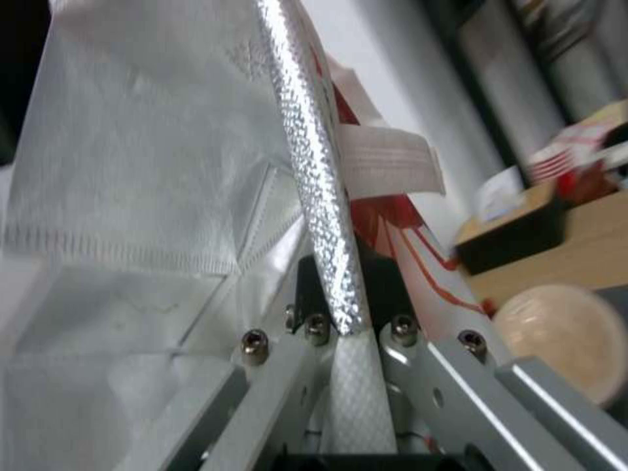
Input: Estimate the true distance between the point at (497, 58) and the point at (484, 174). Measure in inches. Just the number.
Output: 12.2
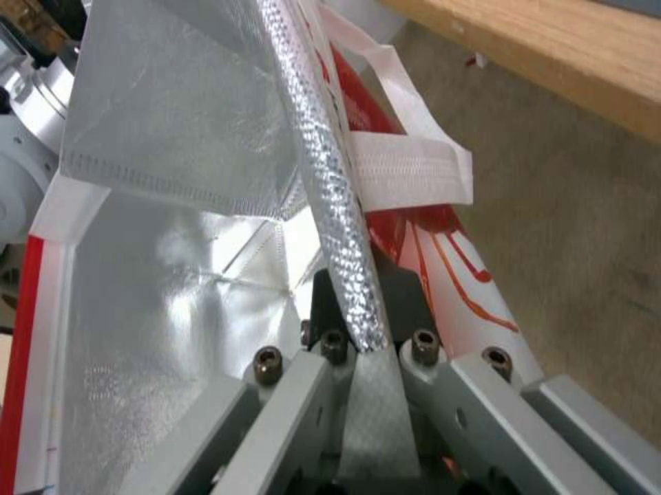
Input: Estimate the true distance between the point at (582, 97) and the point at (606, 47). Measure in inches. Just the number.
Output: 0.8
